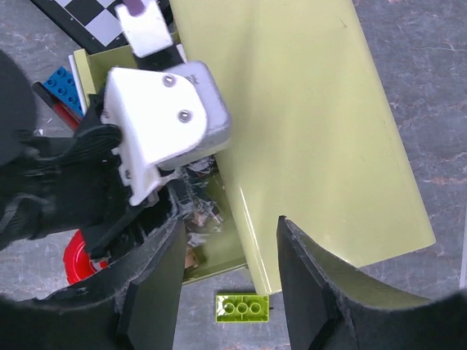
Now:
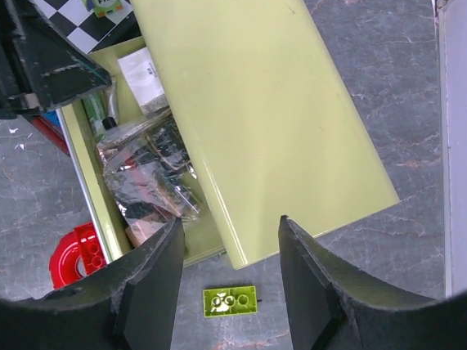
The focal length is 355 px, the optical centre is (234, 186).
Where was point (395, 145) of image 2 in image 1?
[424, 160]
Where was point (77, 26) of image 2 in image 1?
[104, 8]
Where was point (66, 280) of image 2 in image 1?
[80, 275]
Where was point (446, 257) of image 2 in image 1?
[462, 279]
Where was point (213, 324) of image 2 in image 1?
[223, 328]
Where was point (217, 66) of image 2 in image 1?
[258, 79]
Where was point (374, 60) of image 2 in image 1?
[412, 66]
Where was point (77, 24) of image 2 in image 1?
[105, 6]
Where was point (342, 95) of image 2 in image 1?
[388, 123]
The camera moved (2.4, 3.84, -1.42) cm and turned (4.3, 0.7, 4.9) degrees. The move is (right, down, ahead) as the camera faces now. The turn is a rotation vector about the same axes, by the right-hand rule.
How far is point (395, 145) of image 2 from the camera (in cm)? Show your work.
Match in image 1: (424, 160)
Lens distortion: small
Corrected for the turn = (424, 160) rotated by (-4.3, -0.7, -4.9) degrees = (416, 171)
Disparity in y = 171 - 145 = 26 px
Pixels from centre = 171 - 186 = -15 px
Depth = (focal length × move down - pixels from centre × move ahead) / disparity = (355 × 3.84 - (-15) × (-1.42)) / 26 = (1363.2 - 21.3) / 26 = 1341.9 / 26 = 51.6 cm
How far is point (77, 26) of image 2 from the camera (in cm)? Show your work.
Match in image 1: (104, 8)
Lens distortion: small
Corrected for the turn = (104, 8) rotated by (-4.3, -0.7, -4.9) degrees = (90, 51)
Disparity in y = 51 - 26 = 25 px
Pixels from centre = 51 - 186 = -135 px
Depth = (focal length × move down - pixels from centre × move ahead) / disparity = (355 × 3.84 - (-135) × (-1.42)) / 25 = (1363.2 - 191.7) / 25 = 1171.5 / 25 = 46.9 cm
